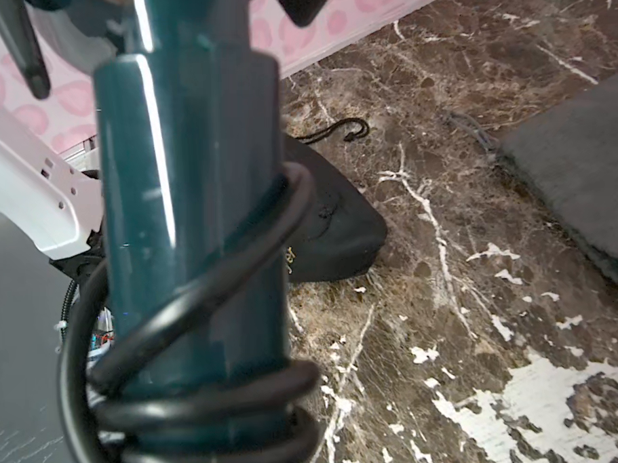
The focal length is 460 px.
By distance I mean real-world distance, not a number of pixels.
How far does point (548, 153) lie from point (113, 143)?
1.659 ft

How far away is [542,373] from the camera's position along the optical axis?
416 millimetres

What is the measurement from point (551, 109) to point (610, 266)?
0.563ft

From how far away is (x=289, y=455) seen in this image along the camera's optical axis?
7.3 centimetres

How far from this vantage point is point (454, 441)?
39.6 cm

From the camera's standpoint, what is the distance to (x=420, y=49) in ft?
2.126

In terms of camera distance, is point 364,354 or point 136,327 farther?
point 364,354

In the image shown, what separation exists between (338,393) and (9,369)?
1.260 feet

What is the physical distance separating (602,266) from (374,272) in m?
0.185

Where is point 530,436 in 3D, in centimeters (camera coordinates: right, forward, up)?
(16.5, 39.3, -14.9)

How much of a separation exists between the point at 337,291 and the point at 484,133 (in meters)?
0.235

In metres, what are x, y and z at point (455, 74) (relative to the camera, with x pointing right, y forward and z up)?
(0.170, 0.612, 0.178)

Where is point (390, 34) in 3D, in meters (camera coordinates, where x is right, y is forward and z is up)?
(0.104, 0.677, 0.254)

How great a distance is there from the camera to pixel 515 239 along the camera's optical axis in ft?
1.585

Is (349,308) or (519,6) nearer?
(349,308)

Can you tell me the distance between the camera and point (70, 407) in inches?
2.59

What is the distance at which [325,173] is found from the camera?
1.493ft

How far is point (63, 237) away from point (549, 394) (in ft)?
1.359

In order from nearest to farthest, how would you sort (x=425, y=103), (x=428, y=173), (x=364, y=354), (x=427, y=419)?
(x=427, y=419)
(x=364, y=354)
(x=428, y=173)
(x=425, y=103)

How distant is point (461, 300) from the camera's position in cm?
45.9

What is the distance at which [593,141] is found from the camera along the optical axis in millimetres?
514

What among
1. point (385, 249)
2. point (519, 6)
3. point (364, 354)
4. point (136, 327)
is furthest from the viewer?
point (519, 6)

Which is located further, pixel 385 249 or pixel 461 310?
pixel 385 249
